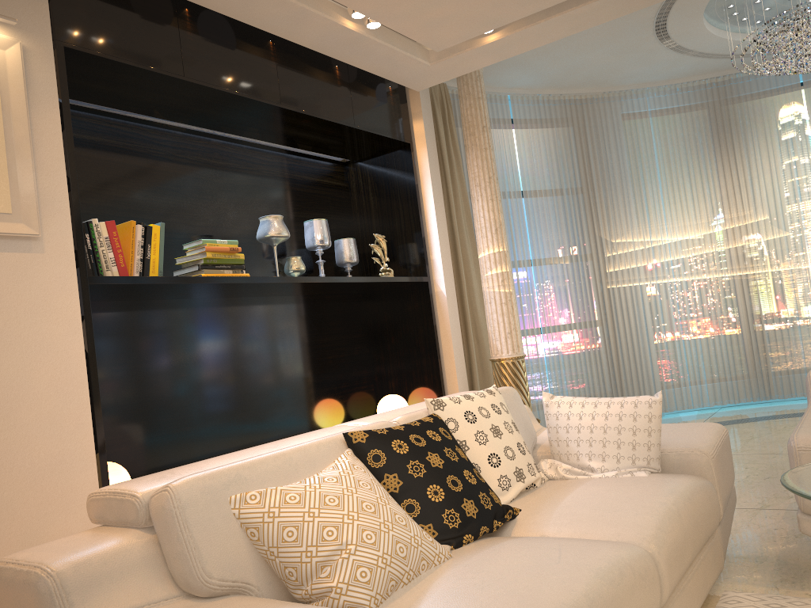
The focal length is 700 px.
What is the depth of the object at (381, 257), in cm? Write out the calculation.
Edges: (375, 233), (385, 277)
Real size ≈ 28.6 cm
Apparent size = √((385 - 375)² + (277 - 233)²) = 45 px
Distance = focal length · real size / apparent size = 700 · 28.6 / 45 = 444.9 cm
